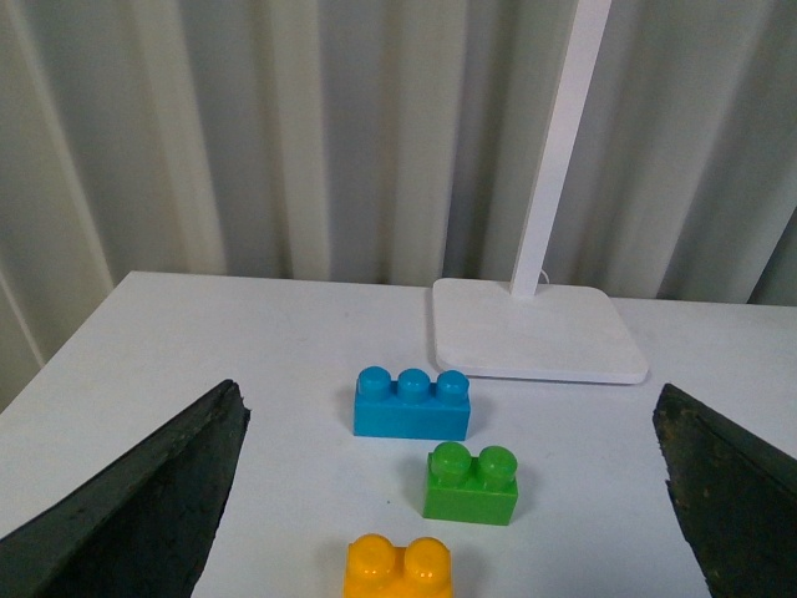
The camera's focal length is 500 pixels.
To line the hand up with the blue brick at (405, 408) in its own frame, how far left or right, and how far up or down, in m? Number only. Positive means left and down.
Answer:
0.004, 0.205
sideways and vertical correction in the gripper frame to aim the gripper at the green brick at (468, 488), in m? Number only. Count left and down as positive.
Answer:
-0.040, 0.216
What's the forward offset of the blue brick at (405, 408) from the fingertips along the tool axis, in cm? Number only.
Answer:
22.9
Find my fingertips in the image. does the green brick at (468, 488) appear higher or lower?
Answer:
lower
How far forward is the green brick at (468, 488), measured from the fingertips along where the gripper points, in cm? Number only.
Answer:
15.7
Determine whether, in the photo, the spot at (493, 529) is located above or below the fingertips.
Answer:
below
